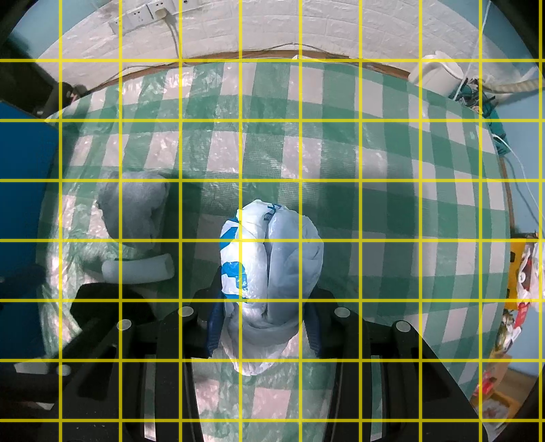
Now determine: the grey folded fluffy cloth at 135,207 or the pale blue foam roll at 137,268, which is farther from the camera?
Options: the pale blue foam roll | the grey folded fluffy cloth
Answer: the pale blue foam roll
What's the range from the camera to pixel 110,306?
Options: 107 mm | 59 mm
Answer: 107 mm
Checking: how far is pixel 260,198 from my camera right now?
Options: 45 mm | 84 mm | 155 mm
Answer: 155 mm
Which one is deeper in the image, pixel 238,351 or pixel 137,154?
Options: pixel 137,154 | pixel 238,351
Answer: pixel 137,154
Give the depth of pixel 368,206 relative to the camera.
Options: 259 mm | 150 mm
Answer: 150 mm
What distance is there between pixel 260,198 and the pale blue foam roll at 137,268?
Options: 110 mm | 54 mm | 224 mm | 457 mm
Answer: 110 mm
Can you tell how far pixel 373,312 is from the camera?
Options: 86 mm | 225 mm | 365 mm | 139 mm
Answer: 139 mm
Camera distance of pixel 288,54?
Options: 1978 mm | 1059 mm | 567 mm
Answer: 567 mm
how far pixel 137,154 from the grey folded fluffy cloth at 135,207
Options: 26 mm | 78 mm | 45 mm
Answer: 78 mm
